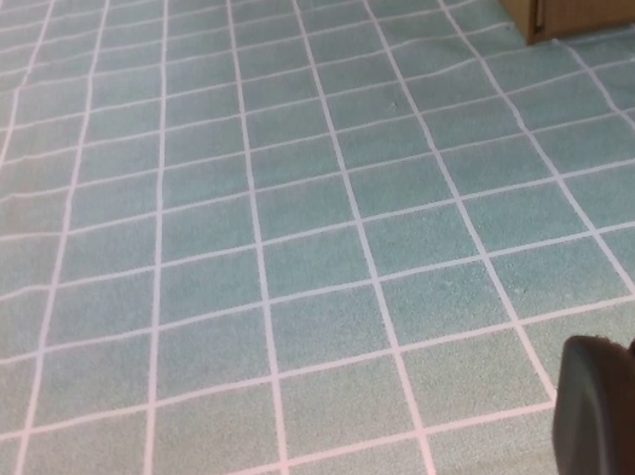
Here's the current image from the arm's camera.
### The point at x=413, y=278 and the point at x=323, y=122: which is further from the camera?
the point at x=323, y=122

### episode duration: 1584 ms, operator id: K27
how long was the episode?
1584 ms

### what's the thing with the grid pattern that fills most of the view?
It's a tablecloth, or a similar sheet of cloth.

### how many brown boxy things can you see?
There is one brown boxy thing, partly in view.

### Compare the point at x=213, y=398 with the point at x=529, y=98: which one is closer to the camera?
the point at x=213, y=398

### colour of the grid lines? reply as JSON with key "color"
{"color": "white"}

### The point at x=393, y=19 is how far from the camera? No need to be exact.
about 19 in

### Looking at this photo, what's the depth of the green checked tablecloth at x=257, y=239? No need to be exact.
about 14 in

